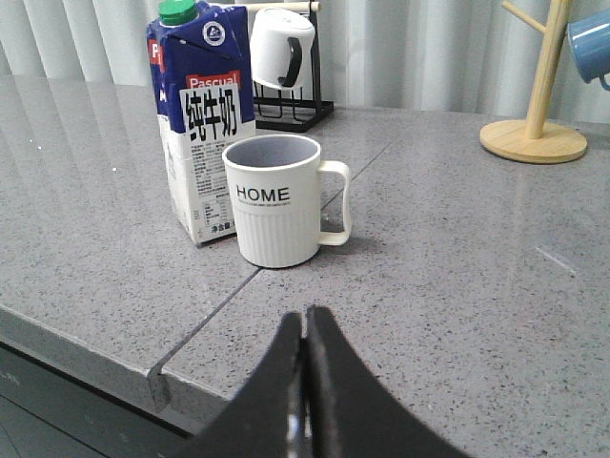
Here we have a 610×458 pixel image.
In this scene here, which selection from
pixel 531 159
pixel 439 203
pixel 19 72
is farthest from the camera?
pixel 19 72

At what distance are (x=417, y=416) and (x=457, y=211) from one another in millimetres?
257

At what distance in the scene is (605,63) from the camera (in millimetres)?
519

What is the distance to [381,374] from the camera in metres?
0.30

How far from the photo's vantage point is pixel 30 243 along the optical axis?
18.75 inches

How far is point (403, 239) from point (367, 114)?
0.40m

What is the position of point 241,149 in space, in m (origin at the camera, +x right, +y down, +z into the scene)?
(-0.053, -0.060, 0.409)

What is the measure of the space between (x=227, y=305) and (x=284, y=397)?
0.988 ft

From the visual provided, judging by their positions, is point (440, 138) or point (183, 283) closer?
point (183, 283)

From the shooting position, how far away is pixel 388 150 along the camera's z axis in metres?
0.64

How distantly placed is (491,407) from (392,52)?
0.65m

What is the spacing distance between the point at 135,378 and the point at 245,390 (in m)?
0.28

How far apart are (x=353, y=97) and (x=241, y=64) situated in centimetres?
47.8

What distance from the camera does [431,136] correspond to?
0.67 metres

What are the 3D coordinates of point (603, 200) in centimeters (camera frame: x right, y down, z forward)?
(30.6, -1.7, 48.0)

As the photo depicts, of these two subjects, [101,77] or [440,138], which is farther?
[101,77]

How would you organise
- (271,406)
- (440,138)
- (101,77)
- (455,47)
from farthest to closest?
(101,77) > (455,47) > (440,138) > (271,406)

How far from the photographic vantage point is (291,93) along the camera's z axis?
0.83 m

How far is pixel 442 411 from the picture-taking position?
27.5 centimetres

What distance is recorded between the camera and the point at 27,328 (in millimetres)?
376

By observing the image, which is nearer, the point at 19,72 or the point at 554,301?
the point at 554,301

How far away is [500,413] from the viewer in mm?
272

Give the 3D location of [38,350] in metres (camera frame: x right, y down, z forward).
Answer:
(-0.210, 0.106, 0.378)
